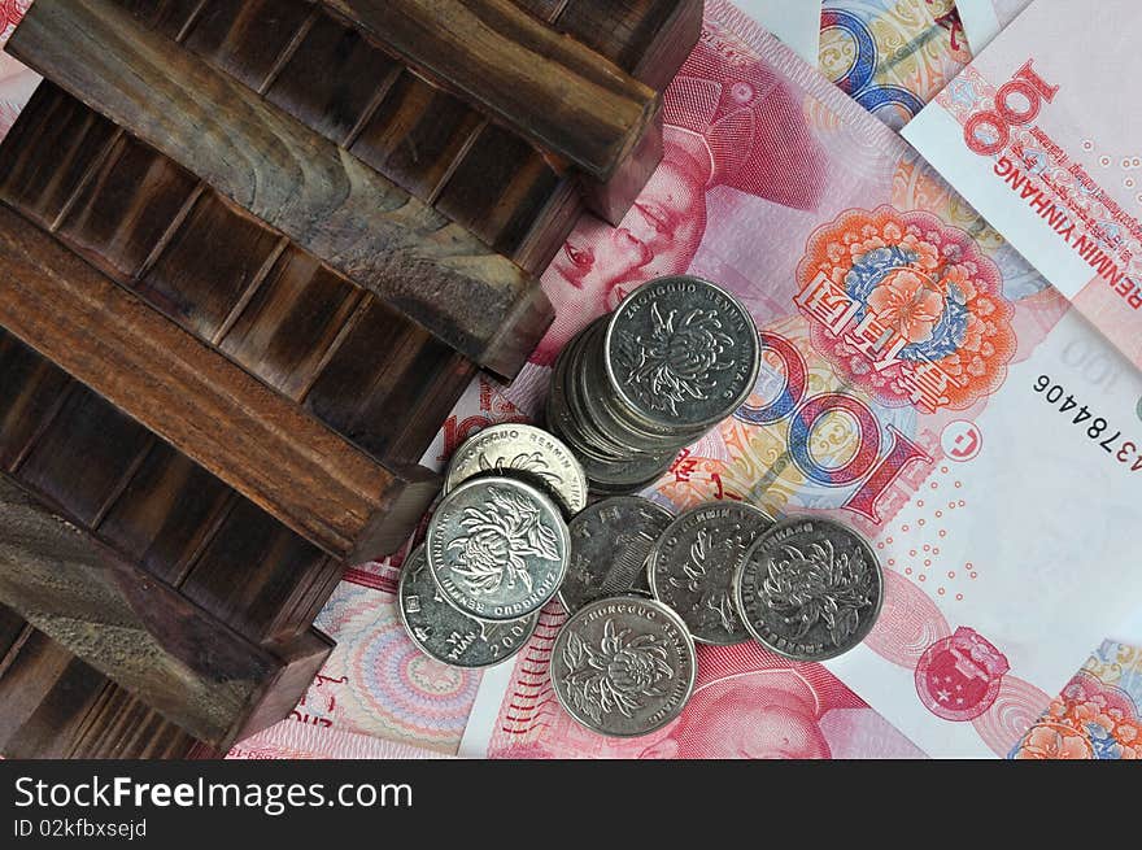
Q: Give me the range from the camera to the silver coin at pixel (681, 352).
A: approx. 9.8 in
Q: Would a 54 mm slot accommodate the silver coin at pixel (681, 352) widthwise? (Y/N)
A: Y
